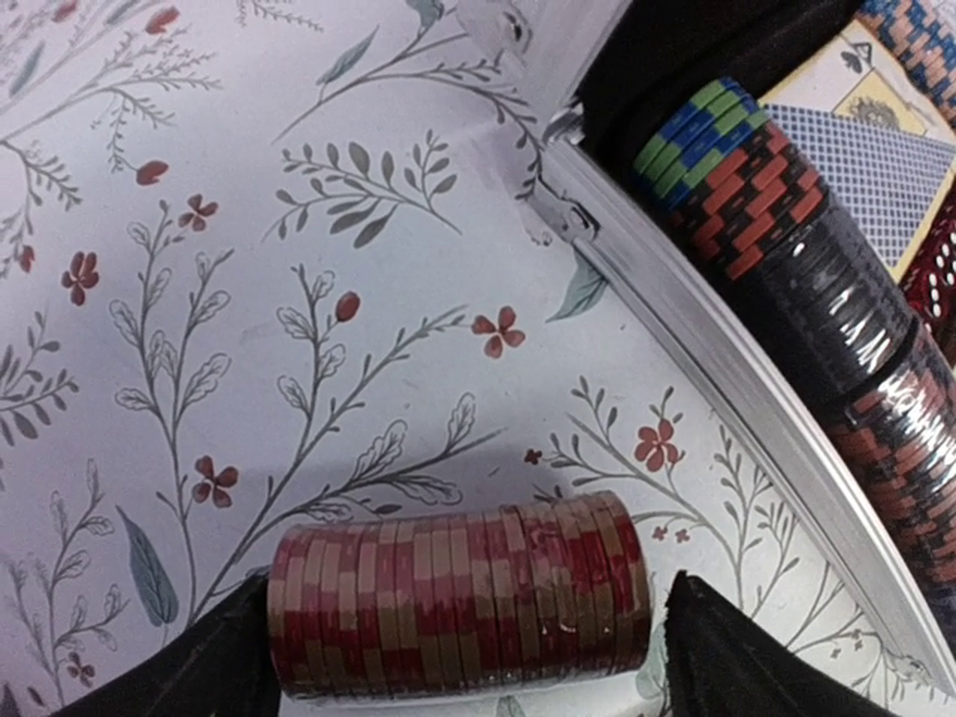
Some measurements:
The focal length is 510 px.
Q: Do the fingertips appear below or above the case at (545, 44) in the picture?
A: Below.
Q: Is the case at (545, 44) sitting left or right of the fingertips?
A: Right!
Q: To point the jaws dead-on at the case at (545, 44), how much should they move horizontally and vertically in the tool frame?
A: 0.5 inches right, 4.0 inches up.
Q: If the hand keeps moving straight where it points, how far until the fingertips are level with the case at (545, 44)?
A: About 1.2 inches.
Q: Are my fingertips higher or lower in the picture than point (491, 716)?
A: Higher.
